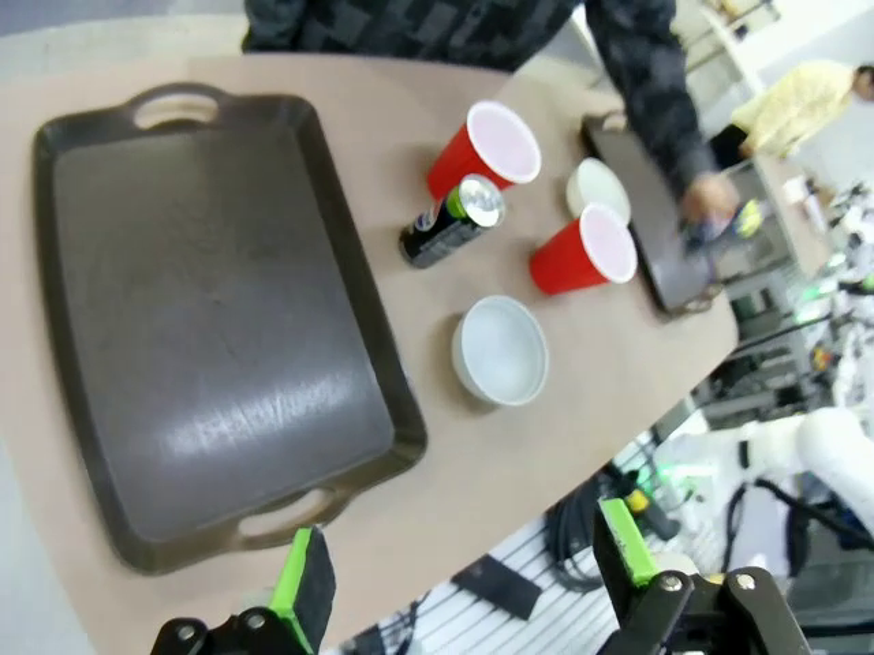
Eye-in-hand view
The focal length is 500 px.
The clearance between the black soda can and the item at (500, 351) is 2.2 inches.
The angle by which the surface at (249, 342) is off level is 1°.
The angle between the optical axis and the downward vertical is 38°.
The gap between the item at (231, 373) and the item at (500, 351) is 2.1 inches.
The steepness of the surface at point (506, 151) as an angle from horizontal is 4°.
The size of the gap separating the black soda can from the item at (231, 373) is 2.1 inches.
